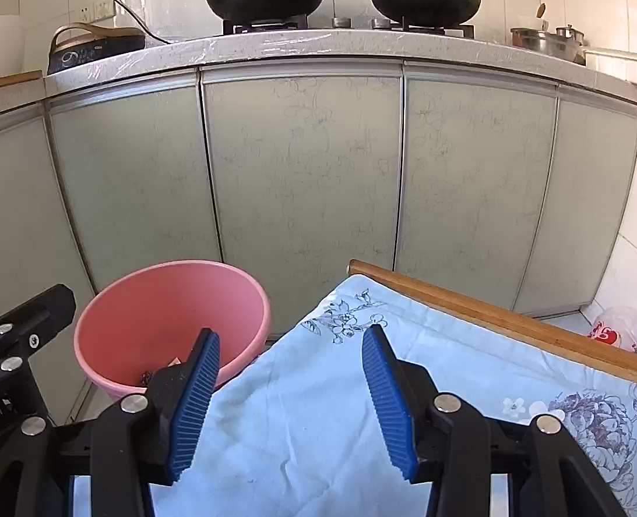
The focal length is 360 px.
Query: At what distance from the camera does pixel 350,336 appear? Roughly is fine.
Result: roughly 14 inches
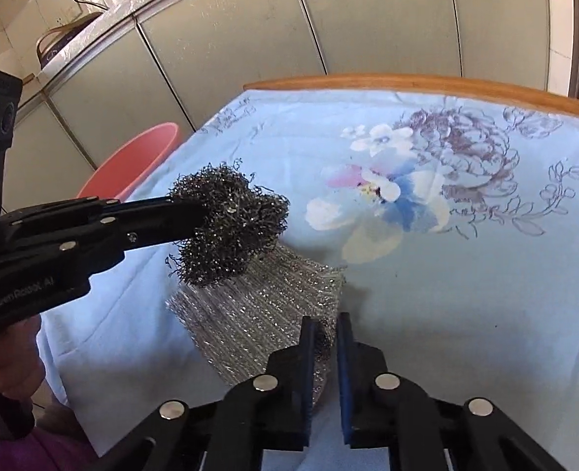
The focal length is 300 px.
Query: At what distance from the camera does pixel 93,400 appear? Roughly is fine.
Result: roughly 7 inches
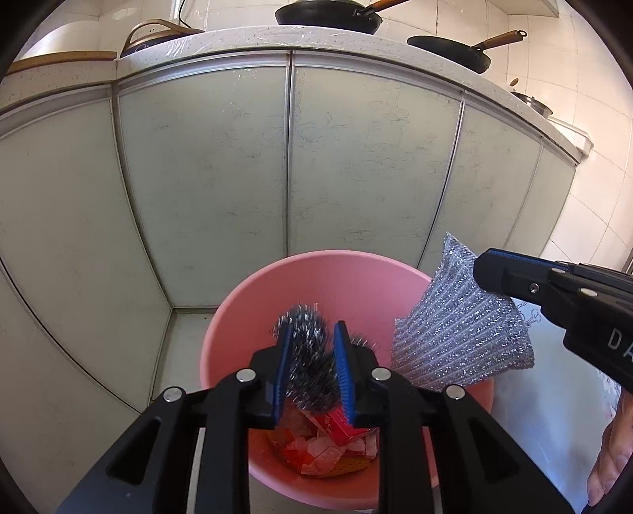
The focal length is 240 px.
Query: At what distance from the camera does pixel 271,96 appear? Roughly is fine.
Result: roughly 15 inches
